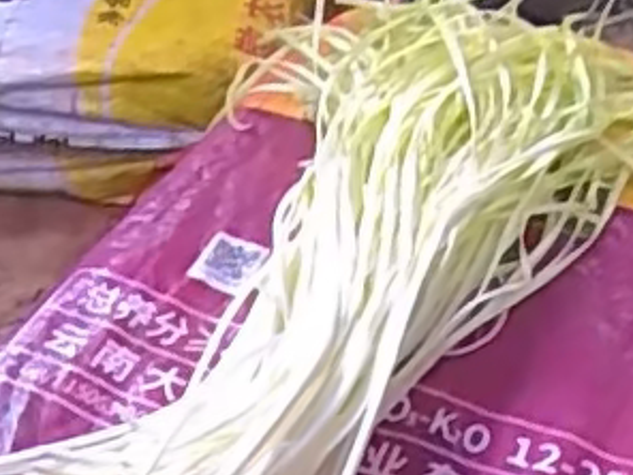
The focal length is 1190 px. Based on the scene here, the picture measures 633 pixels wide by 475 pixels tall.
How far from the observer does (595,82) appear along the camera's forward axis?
94.2 cm

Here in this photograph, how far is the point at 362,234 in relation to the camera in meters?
0.718

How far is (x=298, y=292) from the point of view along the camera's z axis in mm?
703

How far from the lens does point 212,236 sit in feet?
2.656

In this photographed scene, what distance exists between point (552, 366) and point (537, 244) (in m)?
0.106

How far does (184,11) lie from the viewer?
1093 mm

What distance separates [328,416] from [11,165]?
56.2 cm

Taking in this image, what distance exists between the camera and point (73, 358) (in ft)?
2.321

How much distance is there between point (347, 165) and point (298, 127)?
0.514 feet

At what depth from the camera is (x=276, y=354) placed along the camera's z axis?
0.634 metres

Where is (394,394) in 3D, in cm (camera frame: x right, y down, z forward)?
(4.4, 9.0, 68.5)

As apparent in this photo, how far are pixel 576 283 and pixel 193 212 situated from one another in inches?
10.28

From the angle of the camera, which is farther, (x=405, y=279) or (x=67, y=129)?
(x=67, y=129)

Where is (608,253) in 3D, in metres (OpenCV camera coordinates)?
(0.196, 0.011, 0.829)

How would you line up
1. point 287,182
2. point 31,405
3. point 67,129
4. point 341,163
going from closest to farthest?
point 31,405
point 341,163
point 287,182
point 67,129

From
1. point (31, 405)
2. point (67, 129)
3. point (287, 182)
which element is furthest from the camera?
point (67, 129)

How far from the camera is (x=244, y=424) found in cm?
59.6

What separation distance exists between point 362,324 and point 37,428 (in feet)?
0.635

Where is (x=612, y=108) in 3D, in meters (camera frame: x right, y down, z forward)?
(0.222, -0.097, 0.929)

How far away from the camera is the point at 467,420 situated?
69.1 centimetres

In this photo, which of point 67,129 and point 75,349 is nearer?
point 75,349

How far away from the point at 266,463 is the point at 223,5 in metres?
0.615

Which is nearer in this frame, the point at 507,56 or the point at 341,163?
the point at 341,163
